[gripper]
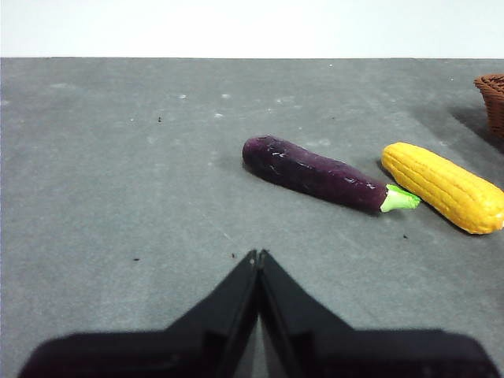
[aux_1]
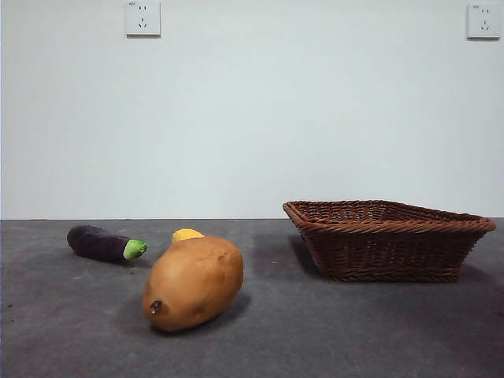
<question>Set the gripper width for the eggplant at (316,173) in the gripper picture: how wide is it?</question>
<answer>about 1.5 inches</answer>
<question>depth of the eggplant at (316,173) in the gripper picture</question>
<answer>about 12.9 inches</answer>
